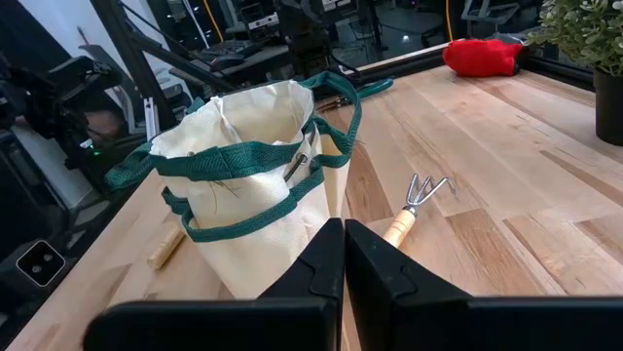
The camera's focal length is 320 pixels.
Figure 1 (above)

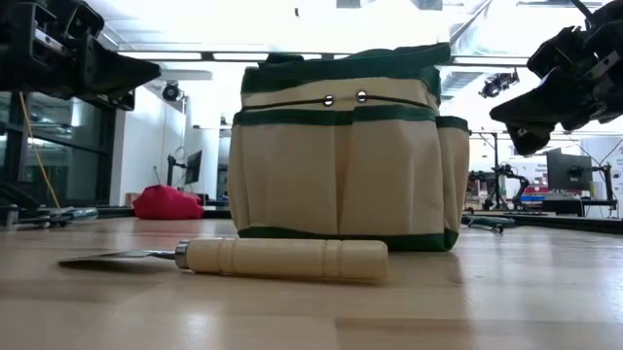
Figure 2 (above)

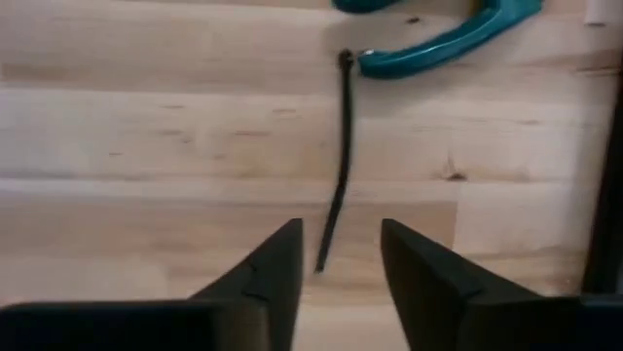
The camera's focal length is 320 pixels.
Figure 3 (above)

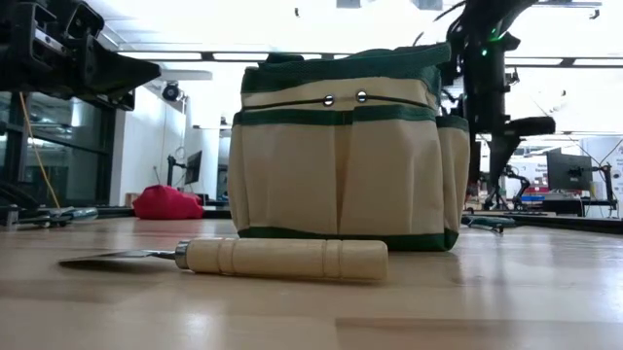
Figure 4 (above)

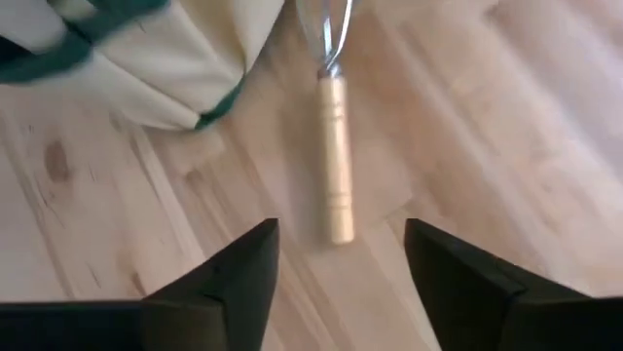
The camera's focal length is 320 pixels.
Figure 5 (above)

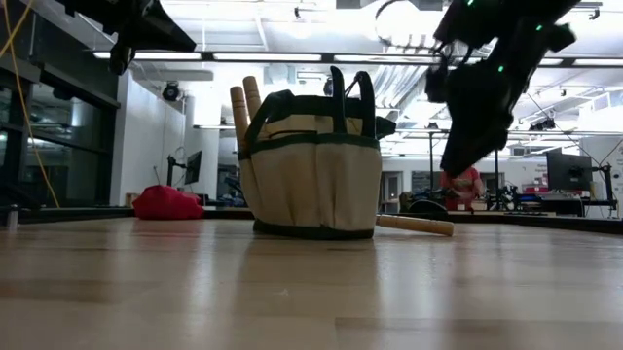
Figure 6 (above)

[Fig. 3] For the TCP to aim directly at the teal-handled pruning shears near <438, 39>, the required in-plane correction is 5.4 cm right and 6.5 cm up.
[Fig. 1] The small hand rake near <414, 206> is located 21.6 cm from the end effector's fingertips.
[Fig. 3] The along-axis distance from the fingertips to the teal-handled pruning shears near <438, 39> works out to 8.7 cm.
